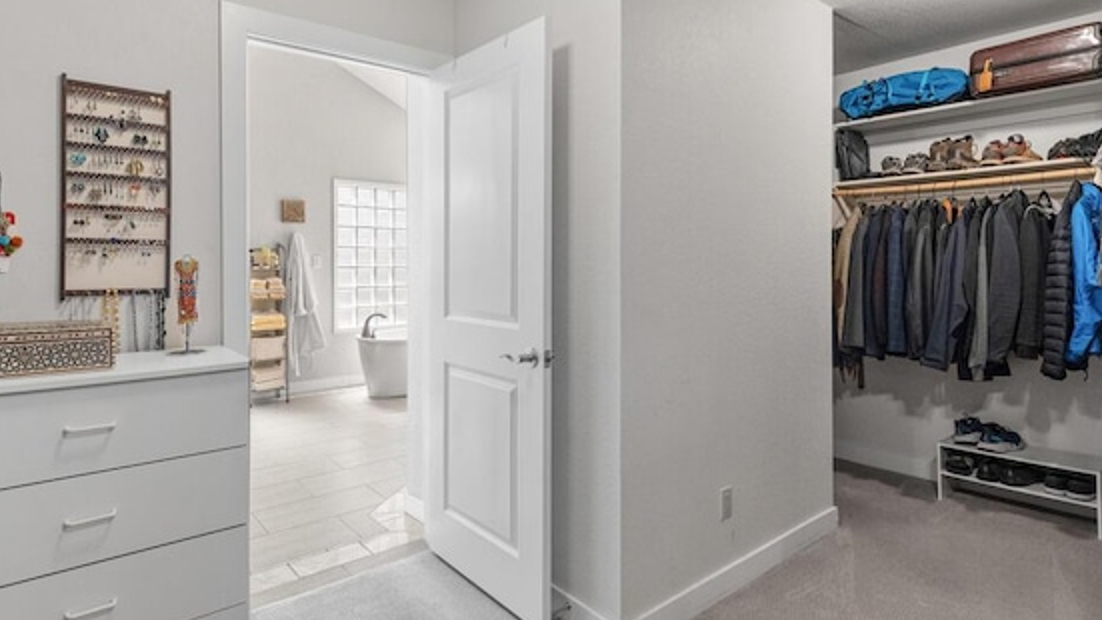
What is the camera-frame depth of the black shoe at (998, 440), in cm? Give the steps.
Opposite edges: (980, 434), (1024, 447)
True size across the view ≈ 24.0 cm
Apparent size = √((1024 − 980)² + (447 − 434)²) = 46 px
Focal length ≈ 640 px
Distance from the camera = focal length × true size / apparent size = 640 × 24.0 / 46 = 333.9 cm
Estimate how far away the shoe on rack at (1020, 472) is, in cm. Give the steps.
Opposite edges: (1000, 472), (1038, 477)
True size across the view ≈ 19.3 cm
Apparent size = √((1038 − 1000)² + (477 − 472)²) = 38 px
Distance from the camera = focal length × true size / apparent size = 640 × 19.3 / 38 = 325.1 cm
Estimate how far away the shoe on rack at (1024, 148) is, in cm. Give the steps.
Opposite edges: (1003, 157), (1042, 157)
True size across the view ≈ 19.1 cm
Apparent size = 1042 − 1003 = 39 px
Distance from the camera = focal length × true size / apparent size = 640 × 19.1 / 39 = 313.4 cm
